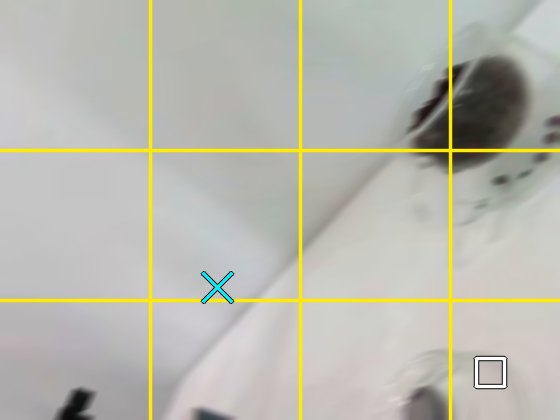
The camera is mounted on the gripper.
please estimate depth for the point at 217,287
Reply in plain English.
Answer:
Maybe 32.0 inches.
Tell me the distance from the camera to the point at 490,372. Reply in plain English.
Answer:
Roughly 10.2 inches from the viewpoint.
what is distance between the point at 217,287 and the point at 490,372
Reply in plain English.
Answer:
Roughly 23.3 inches.
